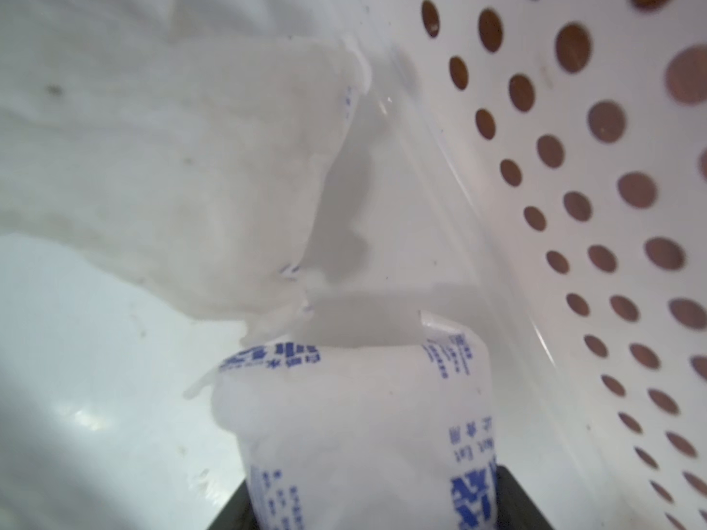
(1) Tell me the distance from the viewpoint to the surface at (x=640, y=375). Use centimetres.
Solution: Estimated at 8.4 cm.
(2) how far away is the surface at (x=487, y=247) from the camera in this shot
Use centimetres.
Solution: 11.1 cm or so.
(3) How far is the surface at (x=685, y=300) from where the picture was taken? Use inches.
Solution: The camera is 2.6 in from the surface at (x=685, y=300).
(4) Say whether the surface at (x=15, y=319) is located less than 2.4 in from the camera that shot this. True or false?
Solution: false
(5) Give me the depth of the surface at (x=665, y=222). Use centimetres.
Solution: Approximately 6.1 cm.
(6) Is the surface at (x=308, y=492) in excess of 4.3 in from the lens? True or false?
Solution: false
